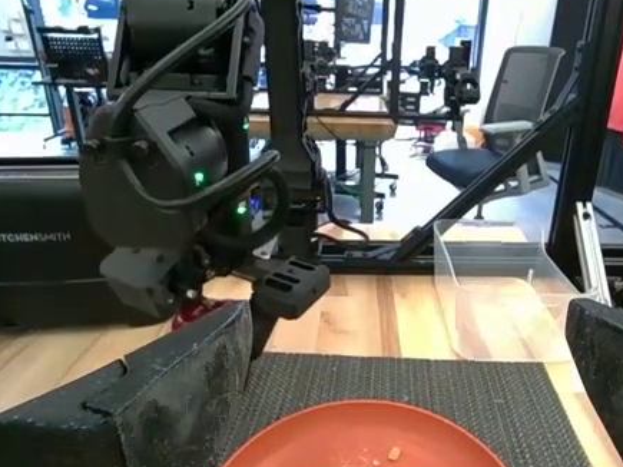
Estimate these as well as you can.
> How far from the camera would you say the black toaster located at (35, 258) is? Answer in mm. Number only.
490
> What's the camera depth reading for the spot at pixel (328, 92)? Answer in mm. Number only.
2229
> Between the spot at pixel (474, 166) and the black toaster located at (35, 258), how far is it? Answer in mm. Number only.
2229
> The spot at pixel (85, 168) or the spot at pixel (327, 374), farther from camera?
spot at pixel (327, 374)
> Tell me the distance from the camera to the spot at pixel (474, 166). Answer in mm. Number only.
2372
